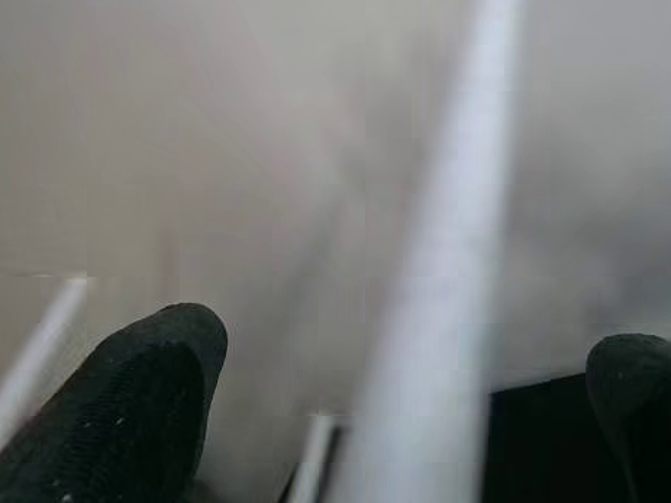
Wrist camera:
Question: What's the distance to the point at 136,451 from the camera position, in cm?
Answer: Roughly 6.8 centimetres.

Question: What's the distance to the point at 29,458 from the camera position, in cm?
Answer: Roughly 6.3 centimetres.

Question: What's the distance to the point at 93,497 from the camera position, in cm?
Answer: Roughly 6.2 centimetres.

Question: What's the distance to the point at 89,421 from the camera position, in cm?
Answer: Roughly 6.8 centimetres.

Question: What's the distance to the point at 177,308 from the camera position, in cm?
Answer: Roughly 10.2 centimetres.

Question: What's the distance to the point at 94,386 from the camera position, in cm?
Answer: Roughly 7.3 centimetres.

